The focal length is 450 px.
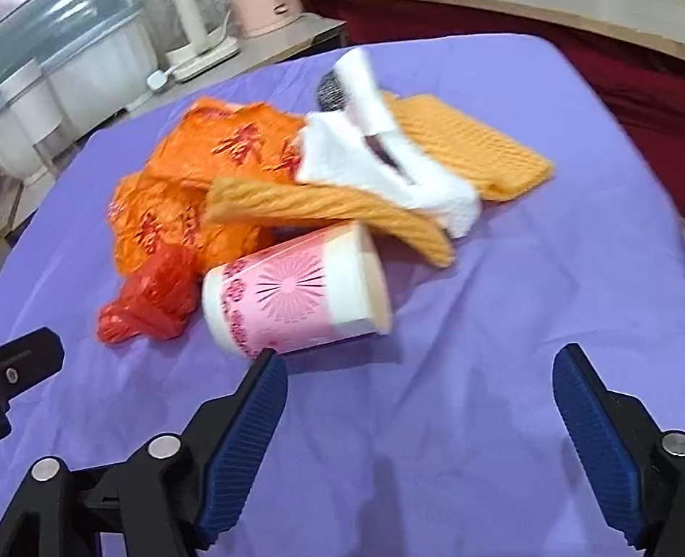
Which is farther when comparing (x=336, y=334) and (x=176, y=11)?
(x=176, y=11)

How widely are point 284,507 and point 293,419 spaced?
0.045m

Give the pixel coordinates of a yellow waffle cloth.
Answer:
[468,148]

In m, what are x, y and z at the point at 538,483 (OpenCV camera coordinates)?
(0.076, 0.085, 0.157)

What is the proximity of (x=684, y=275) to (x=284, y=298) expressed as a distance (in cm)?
20.9

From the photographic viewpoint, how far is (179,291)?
26.2 centimetres

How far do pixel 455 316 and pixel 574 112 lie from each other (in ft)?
0.708

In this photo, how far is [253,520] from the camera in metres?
0.184

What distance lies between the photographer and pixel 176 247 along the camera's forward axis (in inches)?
10.88

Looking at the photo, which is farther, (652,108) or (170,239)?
(652,108)

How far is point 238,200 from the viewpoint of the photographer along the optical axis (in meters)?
0.200

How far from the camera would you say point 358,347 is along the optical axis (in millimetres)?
229

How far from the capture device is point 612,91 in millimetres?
424

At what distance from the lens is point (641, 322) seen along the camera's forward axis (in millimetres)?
185

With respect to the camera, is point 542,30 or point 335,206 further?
point 542,30

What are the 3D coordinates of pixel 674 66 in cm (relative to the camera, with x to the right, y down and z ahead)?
(31.9, -20.7, 31.6)

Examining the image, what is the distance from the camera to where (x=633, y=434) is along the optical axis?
0.230 feet

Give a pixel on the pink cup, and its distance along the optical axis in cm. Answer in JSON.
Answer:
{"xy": [293, 294], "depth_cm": 20.1}

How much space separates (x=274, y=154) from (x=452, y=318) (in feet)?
0.491
